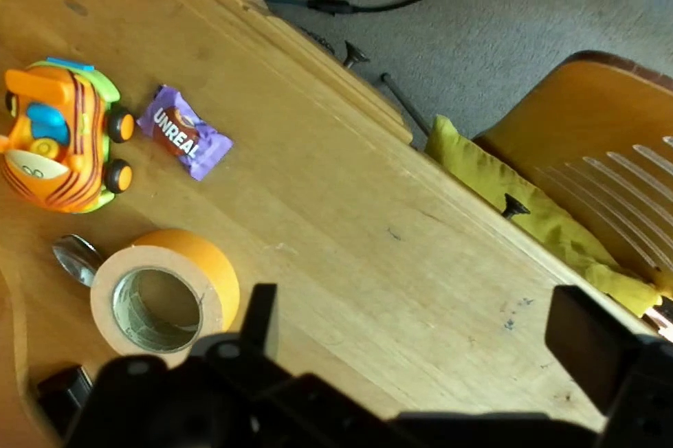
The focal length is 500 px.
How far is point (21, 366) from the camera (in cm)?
50.7
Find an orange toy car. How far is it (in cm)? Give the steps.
Position in the image: (60, 172)
Endpoints: (53, 210), (80, 64)
Span in the image = sqrt((80 - 53)**2 + (210 - 64)**2) = 148 px
Actual span ~ 11.6 cm
Distance = focal length * actual span / span in the image = 500 * 11.6 / 148 = 39.2 cm
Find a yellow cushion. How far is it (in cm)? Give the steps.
Position in the image: (482, 172)
Endpoints: (432, 132), (653, 305)
Span in the image = sqrt((653 - 432)**2 + (305 - 132)**2) = 281 px
Actual span ~ 36.8 cm
Distance = focal length * actual span / span in the image = 500 * 36.8 / 281 = 65.5 cm
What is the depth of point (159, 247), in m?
0.41
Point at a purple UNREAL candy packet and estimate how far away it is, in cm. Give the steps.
Position in the image: (173, 126)
Endpoints: (151, 103), (217, 163)
Span in the image = sqrt((217 - 151)**2 + (163 - 103)**2) = 89 px
Actual span ~ 7.1 cm
Distance = focal length * actual span / span in the image = 500 * 7.1 / 89 = 39.9 cm
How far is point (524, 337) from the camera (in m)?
0.44
